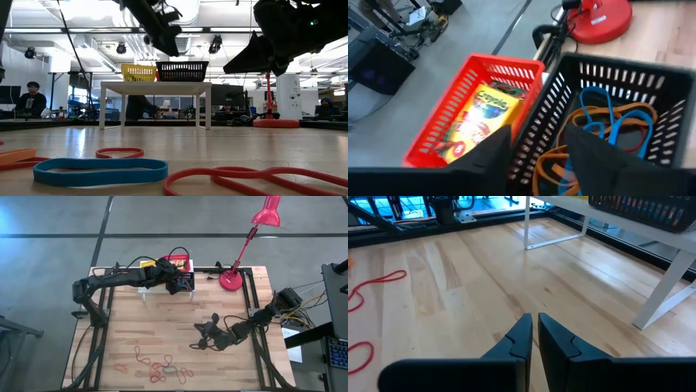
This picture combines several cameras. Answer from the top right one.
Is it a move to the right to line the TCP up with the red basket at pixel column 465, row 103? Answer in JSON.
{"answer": false}
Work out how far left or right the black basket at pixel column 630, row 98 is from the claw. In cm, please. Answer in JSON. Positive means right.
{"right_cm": 10}
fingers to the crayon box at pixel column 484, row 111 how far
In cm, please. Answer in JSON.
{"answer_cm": 10}
